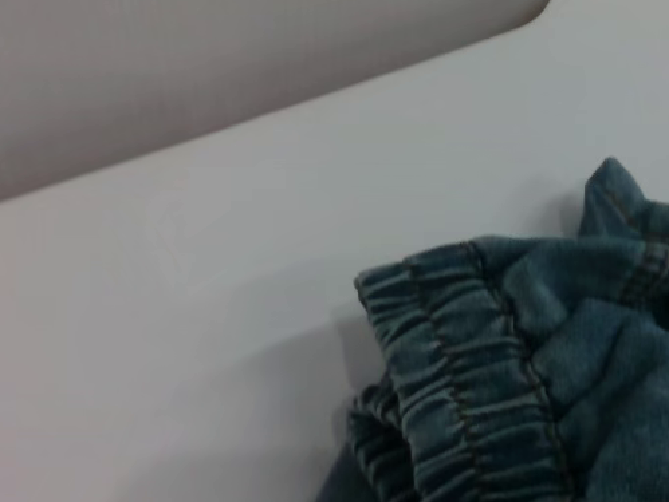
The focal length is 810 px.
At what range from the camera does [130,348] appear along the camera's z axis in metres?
0.31

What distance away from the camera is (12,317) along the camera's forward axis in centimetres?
31.4

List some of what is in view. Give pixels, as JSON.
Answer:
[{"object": "ruched waist", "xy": [480, 422]}]

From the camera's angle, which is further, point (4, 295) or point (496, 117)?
point (496, 117)

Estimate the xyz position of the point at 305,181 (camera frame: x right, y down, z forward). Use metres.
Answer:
(-0.013, -0.031, 0.365)

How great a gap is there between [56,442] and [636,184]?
0.812 feet

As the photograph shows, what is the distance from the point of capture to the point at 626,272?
250 mm

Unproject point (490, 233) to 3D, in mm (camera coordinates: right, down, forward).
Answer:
(67, -7, 349)

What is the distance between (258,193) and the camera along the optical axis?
0.36m

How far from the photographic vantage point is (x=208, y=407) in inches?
11.49

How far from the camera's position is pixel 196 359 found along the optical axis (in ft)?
1.00

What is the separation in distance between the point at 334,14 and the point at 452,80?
6.8 centimetres

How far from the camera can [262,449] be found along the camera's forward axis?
28.2 cm

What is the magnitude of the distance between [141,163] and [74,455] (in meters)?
0.14

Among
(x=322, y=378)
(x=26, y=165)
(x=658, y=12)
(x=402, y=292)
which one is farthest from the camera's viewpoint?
(x=658, y=12)

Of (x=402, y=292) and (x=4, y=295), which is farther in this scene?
(x=4, y=295)

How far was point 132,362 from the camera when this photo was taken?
30.3cm

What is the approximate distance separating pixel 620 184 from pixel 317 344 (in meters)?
0.14
